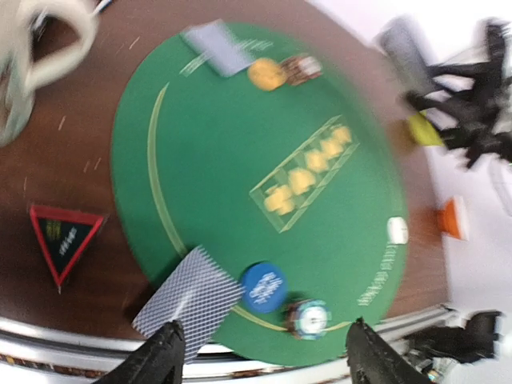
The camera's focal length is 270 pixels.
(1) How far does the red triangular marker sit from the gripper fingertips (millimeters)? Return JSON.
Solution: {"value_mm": 166}
